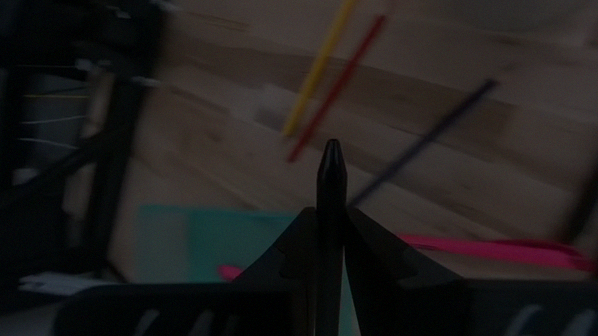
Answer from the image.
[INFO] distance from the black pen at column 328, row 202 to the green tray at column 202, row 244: 32.5 centimeters
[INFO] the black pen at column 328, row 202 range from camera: 10.4 centimeters
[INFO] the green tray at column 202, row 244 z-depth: 38.5 centimeters
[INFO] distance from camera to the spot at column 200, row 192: 39.1 centimeters
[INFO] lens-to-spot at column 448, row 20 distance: 23.6 centimeters
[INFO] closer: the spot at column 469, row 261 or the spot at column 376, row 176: The spot at column 469, row 261
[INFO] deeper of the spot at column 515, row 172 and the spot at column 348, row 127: The spot at column 348, row 127
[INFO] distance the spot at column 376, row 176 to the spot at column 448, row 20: 13.7 centimeters
